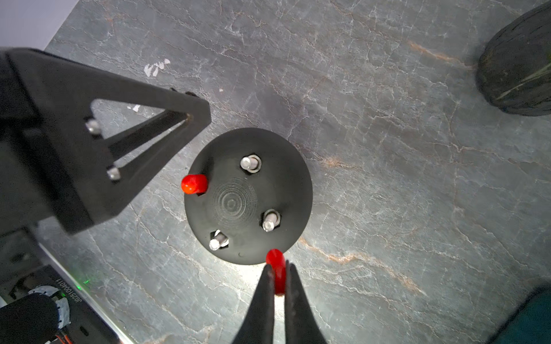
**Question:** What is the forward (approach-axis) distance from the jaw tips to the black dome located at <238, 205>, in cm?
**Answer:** about 4.5 cm

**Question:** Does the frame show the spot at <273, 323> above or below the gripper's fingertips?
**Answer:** below

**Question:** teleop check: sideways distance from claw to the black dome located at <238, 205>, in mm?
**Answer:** left: 27 mm

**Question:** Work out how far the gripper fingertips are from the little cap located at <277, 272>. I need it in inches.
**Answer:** about 0.3 in

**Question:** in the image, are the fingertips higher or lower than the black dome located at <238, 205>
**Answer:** lower

